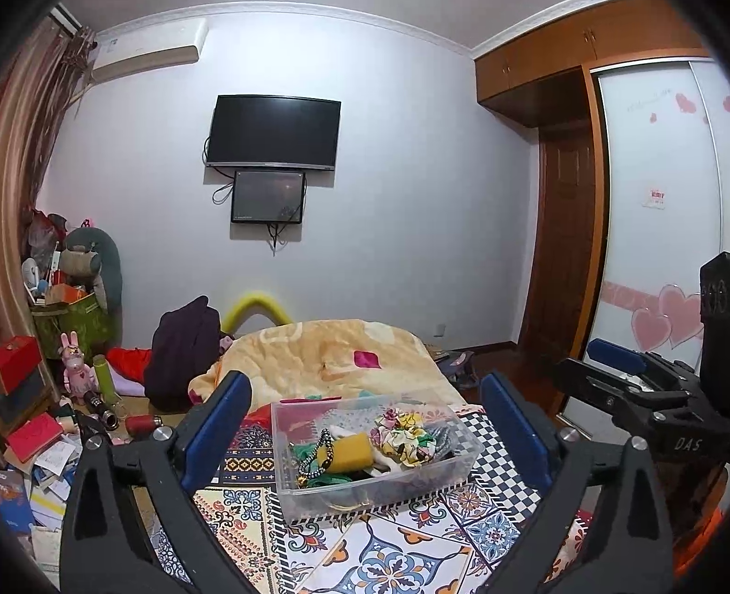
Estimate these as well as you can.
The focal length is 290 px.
Question: What's the z-distance of the spot at [300, 116] from the camera (m)?
Answer: ~1.33 meters

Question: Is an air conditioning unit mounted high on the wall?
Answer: Yes, on the left side.

Question: Where along the depth axis is the spot at [602, 279], counting from the camera (m)?
Answer: ~1.05 meters

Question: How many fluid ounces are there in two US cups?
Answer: Two US cups contain 16 US fluid ounces.

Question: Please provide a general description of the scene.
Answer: The photo shows a room with pale walls, where a clear plastic bin of assorted items rests on a colourful patterned cloth. Behind it is a pale yellow blanket, with screens mounted on the wall above and a cluttered collection of belongings to the left. Dark gripper arms with blue pads extend into the foreground, and a wardrobe with sliding doors stands to the right.

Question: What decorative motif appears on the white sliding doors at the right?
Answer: The white sliding doors are decorated with pink hearts.

Question: Camera-wise, the fluffy yellow blanket near [320, 356] or the spot at [431, 350], which is closer?
Answer: The fluffy yellow blanket near [320, 356]

